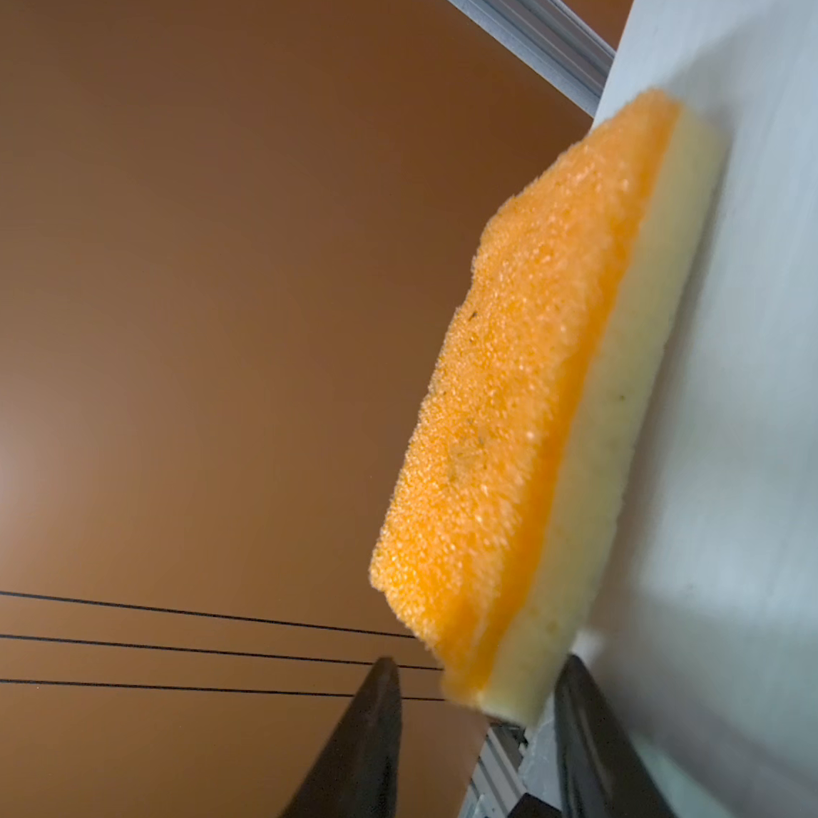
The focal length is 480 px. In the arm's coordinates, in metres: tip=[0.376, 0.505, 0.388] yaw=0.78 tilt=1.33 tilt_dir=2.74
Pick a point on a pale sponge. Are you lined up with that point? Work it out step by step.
Pale sponge: pixel (499, 530)
Where the gripper would land if lowered vertically: (470, 680)
Offset right in the picture ≈ 0.017 m
Offset up in the picture ≈ 0.021 m
Picture right, in the arm's axes = (cos(yaw), sin(yaw)) = (cos(0.78), sin(0.78)) = (0.711, 0.703)
Picture up, in the arm's axes = (-sin(yaw), cos(yaw)) = (-0.703, 0.711)
Move = offset right × picture right + offset up × picture up = 0.017 × (0.711, 0.703) + 0.021 × (-0.703, 0.711) = (-0.003, 0.027) m
Target = tip + move = (0.376, 0.505) + (-0.003, 0.027) = (0.373, 0.532) m
Length of the move = √((-0.003)² + 0.027²) = 0.027 m
Lined up (within 0.02 m)? 0.027 ≥ 0.02, so no
